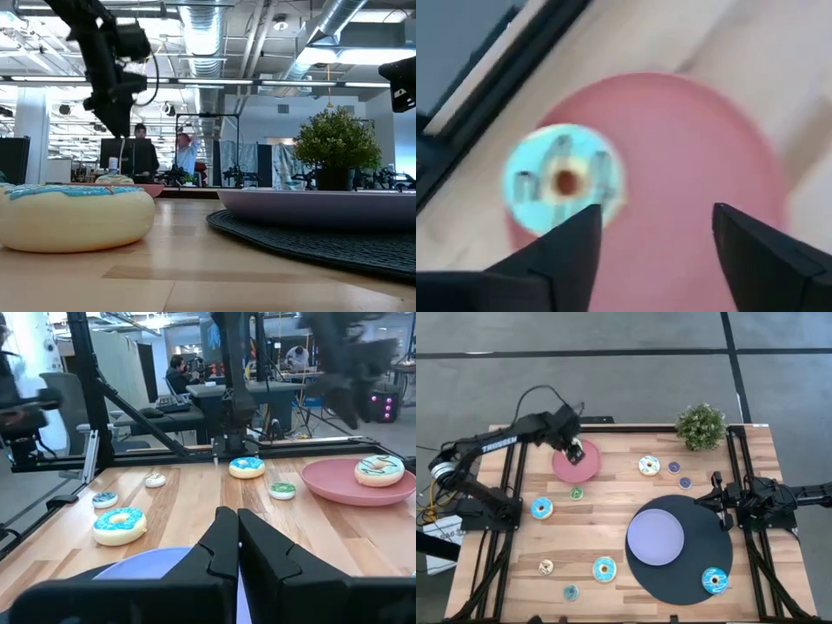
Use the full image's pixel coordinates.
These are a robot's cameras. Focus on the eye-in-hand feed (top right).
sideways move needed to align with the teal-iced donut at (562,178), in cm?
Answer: 5.9 cm left
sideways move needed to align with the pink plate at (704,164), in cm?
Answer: 4.5 cm right
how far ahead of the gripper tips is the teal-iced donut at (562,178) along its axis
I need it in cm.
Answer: 9.3 cm
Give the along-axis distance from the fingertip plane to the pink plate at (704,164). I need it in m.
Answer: 0.118 m
